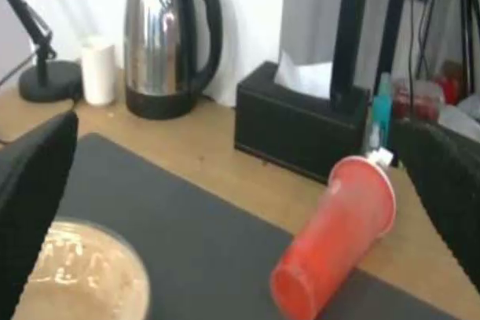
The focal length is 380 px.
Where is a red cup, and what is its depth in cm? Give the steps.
Position in the image: (356, 213)
Edges: (305, 226), (360, 259)
Apparent size = sqrt((360 - 305)^2 + (259 - 226)^2) = 64 px
Real size ≈ 7.1 cm
Distance from the camera = focal length * real size / apparent size = 380 * 7.1 / 64 = 42.2 cm
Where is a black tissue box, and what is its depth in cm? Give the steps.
Position in the image: (303, 133)
Edges: (236, 104), (362, 141)
Apparent size = sqrt((362 - 236)^2 + (141 - 104)^2) = 131 px
Real size ≈ 20.7 cm
Distance from the camera = focal length * real size / apparent size = 380 * 20.7 / 131 = 60.0 cm
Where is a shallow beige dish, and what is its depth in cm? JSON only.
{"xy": [81, 314], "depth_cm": 38.8}
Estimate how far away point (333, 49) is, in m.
0.897
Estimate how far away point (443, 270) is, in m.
0.485
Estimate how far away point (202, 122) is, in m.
0.771
